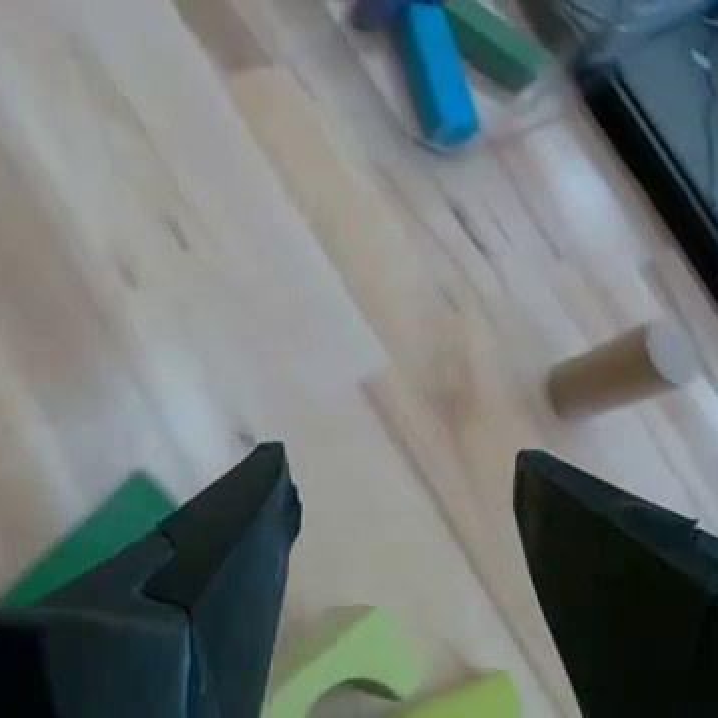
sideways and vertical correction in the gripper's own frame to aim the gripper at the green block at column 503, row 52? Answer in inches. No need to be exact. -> You'd move 3 in to the right and 4 in up.
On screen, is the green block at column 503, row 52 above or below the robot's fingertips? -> In the image, the green block at column 503, row 52 is above the robot's fingertips.
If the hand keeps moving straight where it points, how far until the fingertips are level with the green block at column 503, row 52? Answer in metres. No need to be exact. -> Roughly 0.29 m.
